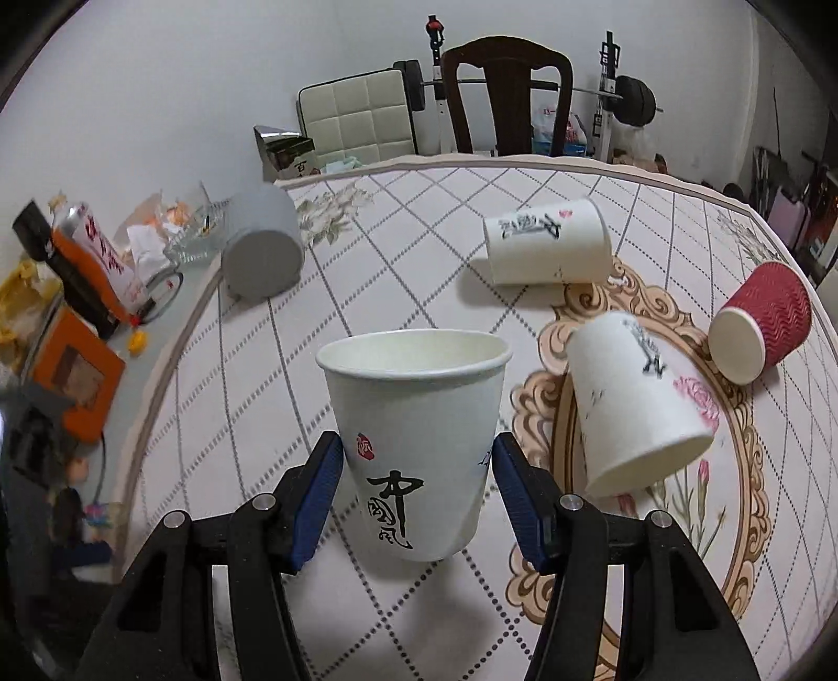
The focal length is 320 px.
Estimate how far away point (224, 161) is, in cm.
61.0
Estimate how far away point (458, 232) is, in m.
0.299
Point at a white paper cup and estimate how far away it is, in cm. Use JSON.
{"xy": [414, 398], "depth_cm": 8.5}
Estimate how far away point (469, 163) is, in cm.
39.2
